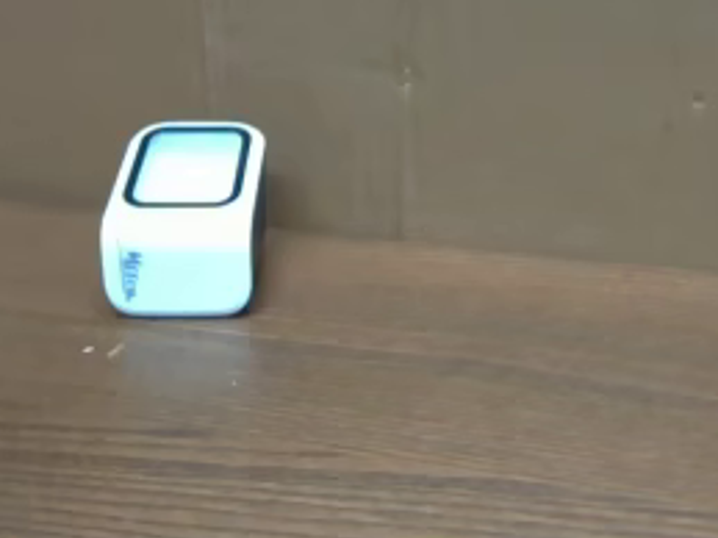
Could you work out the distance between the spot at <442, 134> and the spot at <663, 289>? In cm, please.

18.2 centimeters

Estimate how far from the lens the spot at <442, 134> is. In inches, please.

24.3 inches

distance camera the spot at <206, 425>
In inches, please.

17.8 inches

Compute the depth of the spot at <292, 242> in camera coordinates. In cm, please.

66.2 centimeters

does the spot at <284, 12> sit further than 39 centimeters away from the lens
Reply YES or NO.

YES

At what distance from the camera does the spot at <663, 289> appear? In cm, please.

58.2 centimeters

